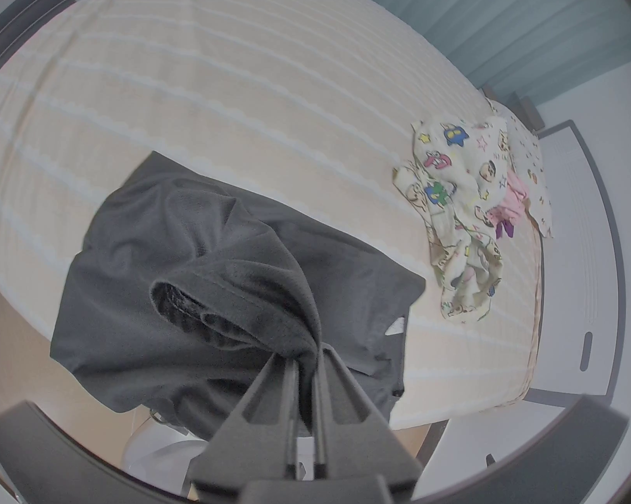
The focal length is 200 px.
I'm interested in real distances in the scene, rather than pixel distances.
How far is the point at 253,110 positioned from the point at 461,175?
320 millimetres

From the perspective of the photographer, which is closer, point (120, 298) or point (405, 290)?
point (120, 298)

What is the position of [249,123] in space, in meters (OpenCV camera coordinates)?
(-0.076, -0.151, 0.202)

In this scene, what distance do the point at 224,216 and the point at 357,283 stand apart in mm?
145

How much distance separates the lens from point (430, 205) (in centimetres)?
28.8

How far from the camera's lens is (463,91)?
58.0cm

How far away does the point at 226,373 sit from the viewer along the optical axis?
0.145 m

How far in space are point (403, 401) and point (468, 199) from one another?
0.319 m

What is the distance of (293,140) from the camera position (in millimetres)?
223

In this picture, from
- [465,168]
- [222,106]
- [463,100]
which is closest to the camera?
[222,106]

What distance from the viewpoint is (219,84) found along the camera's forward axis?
0.190 metres

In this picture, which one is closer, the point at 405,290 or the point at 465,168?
the point at 405,290

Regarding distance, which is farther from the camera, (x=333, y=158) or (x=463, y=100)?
(x=463, y=100)

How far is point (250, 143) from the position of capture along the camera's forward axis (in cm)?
20.1

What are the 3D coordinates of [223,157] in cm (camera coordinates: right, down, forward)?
(-9.7, -10.0, 18.7)

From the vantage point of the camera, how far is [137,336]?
4.81 inches

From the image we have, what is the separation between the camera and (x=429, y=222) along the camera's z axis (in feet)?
0.969

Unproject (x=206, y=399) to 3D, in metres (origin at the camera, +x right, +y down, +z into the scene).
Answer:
(-0.093, 0.131, 0.138)

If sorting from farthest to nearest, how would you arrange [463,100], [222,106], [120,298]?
[463,100]
[222,106]
[120,298]

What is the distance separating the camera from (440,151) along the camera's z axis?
28.8 cm

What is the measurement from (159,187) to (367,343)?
0.841ft

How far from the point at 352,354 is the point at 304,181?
19.5 cm

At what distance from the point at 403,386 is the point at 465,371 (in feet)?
0.668
